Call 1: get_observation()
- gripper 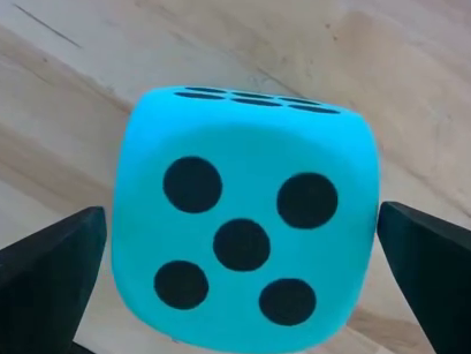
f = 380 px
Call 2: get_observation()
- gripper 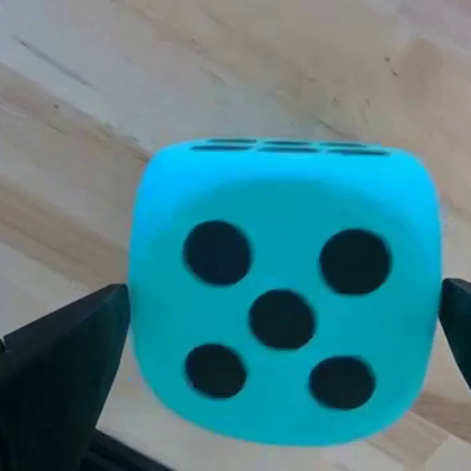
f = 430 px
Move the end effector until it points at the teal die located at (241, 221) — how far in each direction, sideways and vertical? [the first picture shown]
0.004 meters left and 0.002 meters up
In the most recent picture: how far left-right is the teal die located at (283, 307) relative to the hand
0.003 meters left
